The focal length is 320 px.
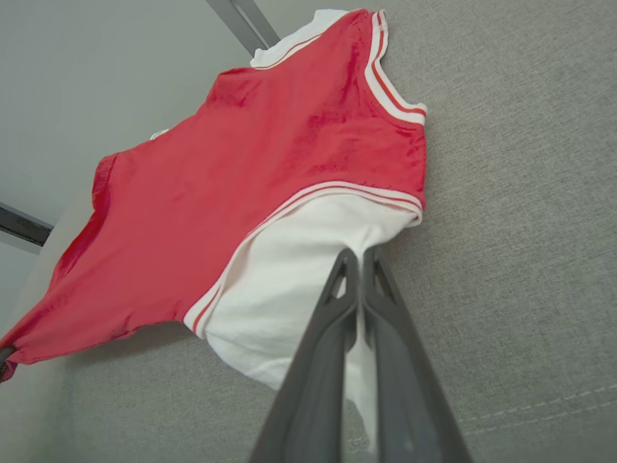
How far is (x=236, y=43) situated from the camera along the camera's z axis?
0.715 metres

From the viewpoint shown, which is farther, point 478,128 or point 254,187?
point 254,187

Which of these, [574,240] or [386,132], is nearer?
[574,240]

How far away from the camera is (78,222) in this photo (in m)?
0.510

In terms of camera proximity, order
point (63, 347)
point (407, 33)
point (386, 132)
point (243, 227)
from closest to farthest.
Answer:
point (386, 132)
point (243, 227)
point (407, 33)
point (63, 347)

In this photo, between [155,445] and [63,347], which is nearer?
[155,445]

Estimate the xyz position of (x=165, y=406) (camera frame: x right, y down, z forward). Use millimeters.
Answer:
(-105, 128, 243)

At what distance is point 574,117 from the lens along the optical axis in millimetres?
152

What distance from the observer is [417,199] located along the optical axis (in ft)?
0.499

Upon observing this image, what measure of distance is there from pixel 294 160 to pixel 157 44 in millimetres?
685

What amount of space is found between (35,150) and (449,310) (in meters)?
1.171

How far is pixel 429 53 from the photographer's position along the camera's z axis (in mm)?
235

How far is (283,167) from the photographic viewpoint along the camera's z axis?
9.05 inches

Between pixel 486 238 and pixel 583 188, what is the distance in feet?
0.168

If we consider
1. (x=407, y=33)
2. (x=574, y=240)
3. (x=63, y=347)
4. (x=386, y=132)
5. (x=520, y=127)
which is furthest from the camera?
(x=63, y=347)

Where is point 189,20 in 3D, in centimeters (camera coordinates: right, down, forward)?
(-24.9, -44.0, 68.0)

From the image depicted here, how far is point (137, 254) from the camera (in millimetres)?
318

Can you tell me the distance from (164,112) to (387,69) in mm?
758

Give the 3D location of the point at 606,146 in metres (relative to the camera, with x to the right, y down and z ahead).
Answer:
(0.148, -0.043, 0.138)

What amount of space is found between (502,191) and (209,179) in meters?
0.250

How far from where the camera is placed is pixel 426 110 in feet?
0.644

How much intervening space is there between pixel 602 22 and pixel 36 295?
0.659 meters

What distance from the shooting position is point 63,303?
33.4 centimetres
